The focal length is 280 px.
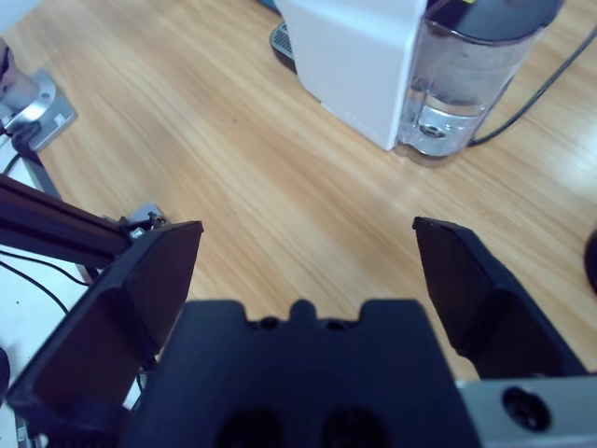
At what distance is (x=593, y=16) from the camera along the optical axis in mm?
364

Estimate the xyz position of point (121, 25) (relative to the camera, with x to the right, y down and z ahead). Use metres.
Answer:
(-0.365, -0.419, 0.535)

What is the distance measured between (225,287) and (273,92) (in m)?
0.294

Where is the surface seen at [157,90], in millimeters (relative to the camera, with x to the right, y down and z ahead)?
(-248, -245, 460)

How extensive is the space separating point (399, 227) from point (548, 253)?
0.154m

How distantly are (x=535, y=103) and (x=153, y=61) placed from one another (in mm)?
593

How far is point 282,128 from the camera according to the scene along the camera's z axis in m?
0.394

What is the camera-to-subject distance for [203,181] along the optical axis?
38.8 centimetres

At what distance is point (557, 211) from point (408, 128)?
187 mm

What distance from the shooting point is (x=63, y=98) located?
48.9 centimetres

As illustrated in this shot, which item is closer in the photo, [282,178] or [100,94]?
[282,178]

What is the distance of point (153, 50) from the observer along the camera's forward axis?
492 mm

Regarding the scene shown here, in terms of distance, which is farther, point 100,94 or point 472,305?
point 100,94

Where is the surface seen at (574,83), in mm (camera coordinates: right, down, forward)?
(344, -197, 340)

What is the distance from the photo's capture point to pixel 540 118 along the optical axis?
0.334m

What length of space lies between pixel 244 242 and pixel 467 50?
283mm

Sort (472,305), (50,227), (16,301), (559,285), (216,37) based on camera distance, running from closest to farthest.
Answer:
1. (472,305)
2. (50,227)
3. (559,285)
4. (16,301)
5. (216,37)

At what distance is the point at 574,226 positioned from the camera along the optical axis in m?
0.292

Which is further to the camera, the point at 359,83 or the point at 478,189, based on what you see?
the point at 478,189

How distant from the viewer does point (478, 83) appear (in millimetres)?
217

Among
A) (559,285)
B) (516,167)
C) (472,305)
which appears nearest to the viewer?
(472,305)

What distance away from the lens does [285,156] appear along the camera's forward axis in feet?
1.244

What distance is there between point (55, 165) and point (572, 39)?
0.799 meters
